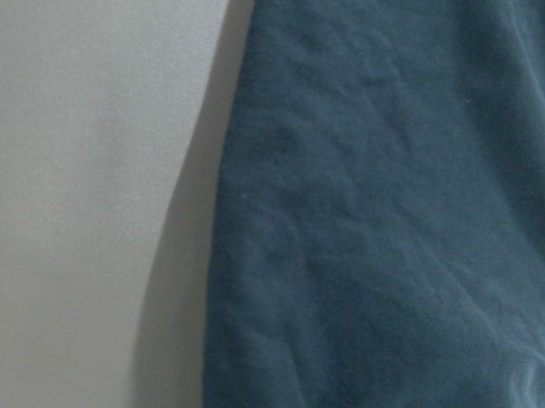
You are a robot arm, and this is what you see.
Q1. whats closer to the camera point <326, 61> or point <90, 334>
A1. point <90, 334>

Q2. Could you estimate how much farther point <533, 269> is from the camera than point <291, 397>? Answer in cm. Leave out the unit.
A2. 6.8

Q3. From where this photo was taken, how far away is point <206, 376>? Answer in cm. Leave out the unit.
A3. 15.3

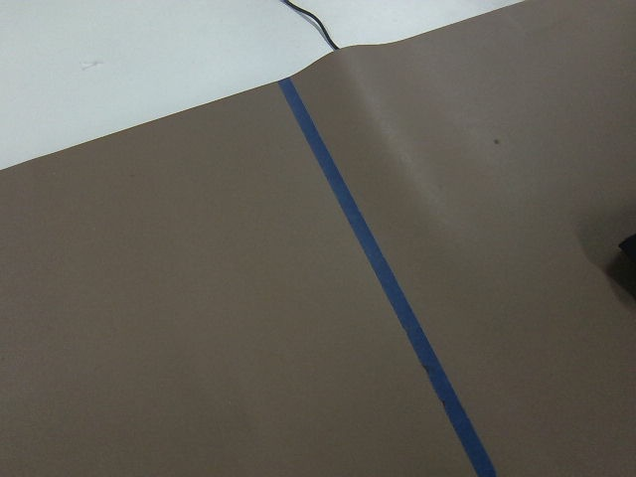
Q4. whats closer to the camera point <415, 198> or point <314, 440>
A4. point <314, 440>

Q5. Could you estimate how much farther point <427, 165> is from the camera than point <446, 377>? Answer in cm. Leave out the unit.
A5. 6.1

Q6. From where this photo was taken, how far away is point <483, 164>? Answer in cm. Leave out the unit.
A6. 32.8

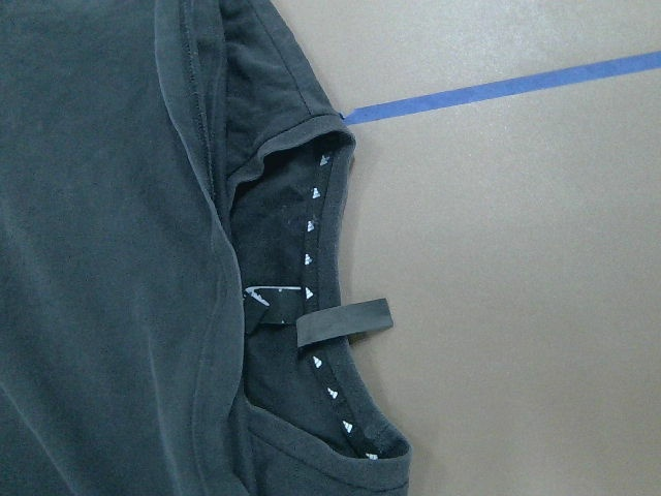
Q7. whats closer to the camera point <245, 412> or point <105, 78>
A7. point <245, 412>

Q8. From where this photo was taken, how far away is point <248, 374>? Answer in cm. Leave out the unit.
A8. 27.9

